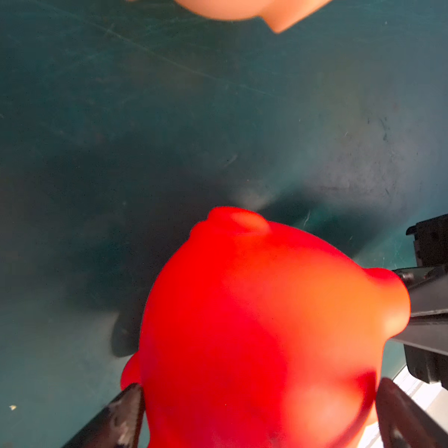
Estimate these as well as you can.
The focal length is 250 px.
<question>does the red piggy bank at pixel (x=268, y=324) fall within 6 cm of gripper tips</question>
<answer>Yes.</answer>
